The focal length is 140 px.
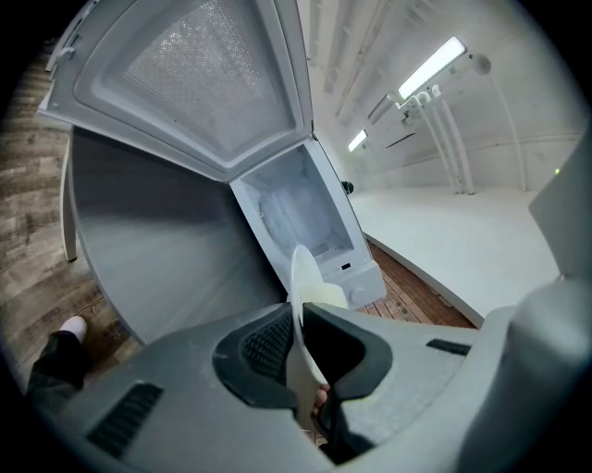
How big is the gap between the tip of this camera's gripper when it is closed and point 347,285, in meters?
0.237

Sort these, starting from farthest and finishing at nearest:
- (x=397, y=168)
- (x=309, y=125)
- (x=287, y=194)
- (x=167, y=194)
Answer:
(x=397, y=168) > (x=287, y=194) > (x=309, y=125) > (x=167, y=194)

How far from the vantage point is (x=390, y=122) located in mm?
1692

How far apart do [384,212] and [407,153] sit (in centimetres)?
151.7

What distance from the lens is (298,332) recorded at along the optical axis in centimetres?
9.9

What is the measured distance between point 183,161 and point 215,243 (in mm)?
153

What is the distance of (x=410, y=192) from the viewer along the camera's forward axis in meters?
2.047

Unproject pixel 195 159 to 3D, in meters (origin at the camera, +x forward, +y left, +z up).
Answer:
(0.193, 0.173, 0.130)

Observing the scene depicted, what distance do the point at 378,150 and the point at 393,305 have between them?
3511mm

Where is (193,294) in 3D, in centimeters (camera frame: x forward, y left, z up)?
(14.3, 12.7, -7.4)

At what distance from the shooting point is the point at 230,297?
199mm

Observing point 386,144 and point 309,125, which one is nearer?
point 309,125

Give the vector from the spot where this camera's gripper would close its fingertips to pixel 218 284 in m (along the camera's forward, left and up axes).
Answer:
(0.080, 0.126, -0.022)

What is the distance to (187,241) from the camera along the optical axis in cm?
16.7

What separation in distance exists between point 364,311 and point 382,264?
1.699 feet

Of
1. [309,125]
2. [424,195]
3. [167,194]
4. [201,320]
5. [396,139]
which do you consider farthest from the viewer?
[396,139]

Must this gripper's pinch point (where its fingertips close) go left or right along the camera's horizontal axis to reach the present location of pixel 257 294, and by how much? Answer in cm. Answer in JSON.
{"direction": "left", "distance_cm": 8.8}

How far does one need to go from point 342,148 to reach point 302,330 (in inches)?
210.76

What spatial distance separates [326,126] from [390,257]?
478.0 cm

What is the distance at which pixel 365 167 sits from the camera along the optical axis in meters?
3.812

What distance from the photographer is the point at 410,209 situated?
151.9 cm

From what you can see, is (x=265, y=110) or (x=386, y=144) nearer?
(x=265, y=110)

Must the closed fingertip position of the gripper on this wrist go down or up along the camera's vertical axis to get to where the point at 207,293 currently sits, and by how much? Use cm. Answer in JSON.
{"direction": "down", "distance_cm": 2.6}

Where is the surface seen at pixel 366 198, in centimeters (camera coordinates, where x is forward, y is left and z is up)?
(324.3, -176.0, 92.1)

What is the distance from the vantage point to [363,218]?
2.107m

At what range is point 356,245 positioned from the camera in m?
0.321

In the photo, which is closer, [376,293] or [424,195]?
[376,293]
